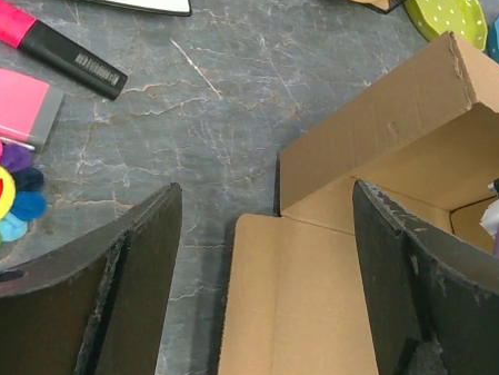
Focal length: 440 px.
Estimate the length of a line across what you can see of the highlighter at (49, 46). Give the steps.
Real span ≈ 2.3 cm
Edges: (42, 60), (57, 32)
Span in the image = √((57 - 42)² + (60 - 32)²) = 32 px
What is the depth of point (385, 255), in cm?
11.1
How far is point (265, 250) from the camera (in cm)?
35.5
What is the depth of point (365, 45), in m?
0.536
